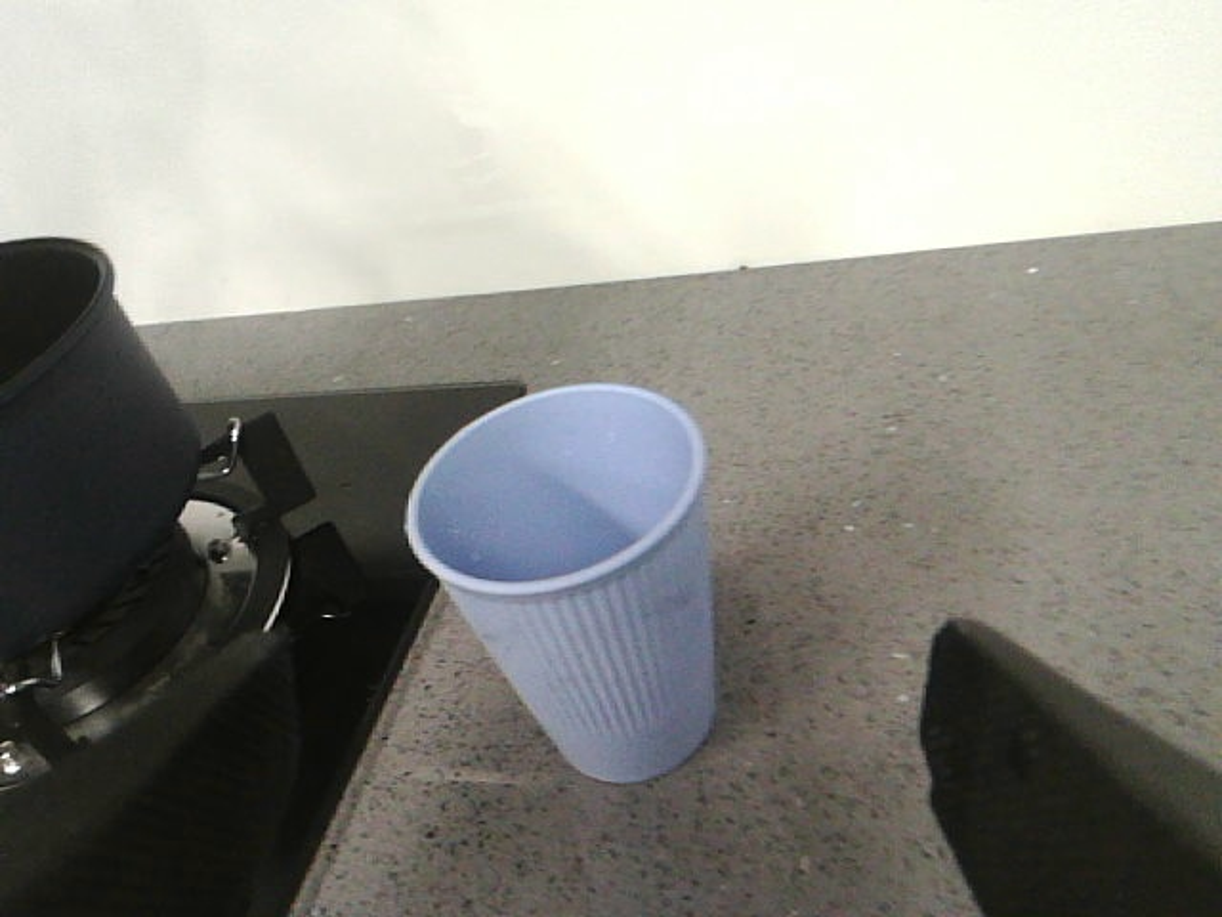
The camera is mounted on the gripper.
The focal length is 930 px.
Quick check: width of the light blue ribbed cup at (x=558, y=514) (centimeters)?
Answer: 7.1
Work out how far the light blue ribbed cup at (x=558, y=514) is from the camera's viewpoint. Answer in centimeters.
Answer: 29.9
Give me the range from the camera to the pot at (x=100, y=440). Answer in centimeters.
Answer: 30.8
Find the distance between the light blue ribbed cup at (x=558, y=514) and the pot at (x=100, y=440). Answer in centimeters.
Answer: 15.2
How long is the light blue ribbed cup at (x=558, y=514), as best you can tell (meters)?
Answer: 0.114
